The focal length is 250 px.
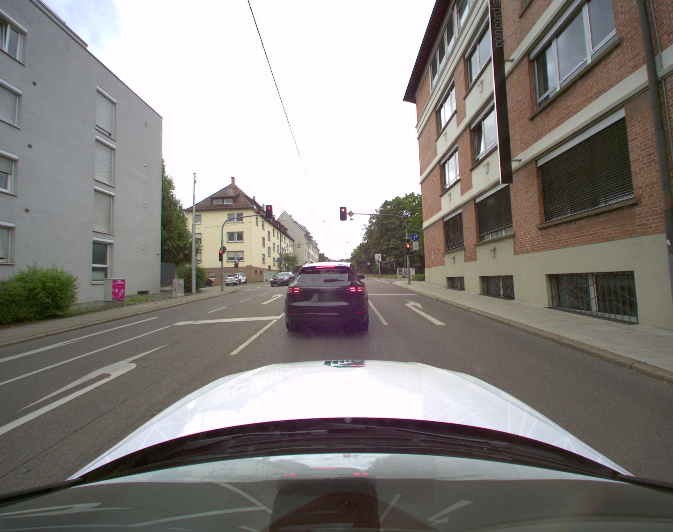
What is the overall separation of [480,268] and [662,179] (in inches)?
282

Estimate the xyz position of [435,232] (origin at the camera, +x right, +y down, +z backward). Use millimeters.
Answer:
(6535, -2189, -17461)

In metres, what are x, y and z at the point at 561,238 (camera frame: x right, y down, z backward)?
(6.50, -0.77, -7.44)

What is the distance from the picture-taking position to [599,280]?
648 cm

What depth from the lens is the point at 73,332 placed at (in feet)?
24.5

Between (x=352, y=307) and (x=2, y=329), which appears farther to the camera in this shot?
(x=2, y=329)

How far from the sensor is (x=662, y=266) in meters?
5.09

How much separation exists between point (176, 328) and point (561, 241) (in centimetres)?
1139

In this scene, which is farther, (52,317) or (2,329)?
(52,317)

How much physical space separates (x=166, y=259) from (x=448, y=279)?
2100cm

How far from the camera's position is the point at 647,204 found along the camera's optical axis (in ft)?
17.4

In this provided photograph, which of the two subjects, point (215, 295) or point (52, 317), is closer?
point (52, 317)

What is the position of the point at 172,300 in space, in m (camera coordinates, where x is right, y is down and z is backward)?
(-9.13, 1.94, -13.61)

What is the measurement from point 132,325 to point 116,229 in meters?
10.0

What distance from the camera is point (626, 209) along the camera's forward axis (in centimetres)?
573

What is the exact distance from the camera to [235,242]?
124 ft

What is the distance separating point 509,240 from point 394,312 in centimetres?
555

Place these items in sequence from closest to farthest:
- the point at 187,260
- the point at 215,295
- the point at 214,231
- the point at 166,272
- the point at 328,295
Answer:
1. the point at 328,295
2. the point at 215,295
3. the point at 166,272
4. the point at 187,260
5. the point at 214,231

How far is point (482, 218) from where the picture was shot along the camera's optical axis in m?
11.9

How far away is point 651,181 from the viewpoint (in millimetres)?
5237

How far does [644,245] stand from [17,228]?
20049 millimetres

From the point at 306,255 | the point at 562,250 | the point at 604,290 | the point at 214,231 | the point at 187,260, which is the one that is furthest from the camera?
the point at 306,255

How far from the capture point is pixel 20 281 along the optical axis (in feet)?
27.8
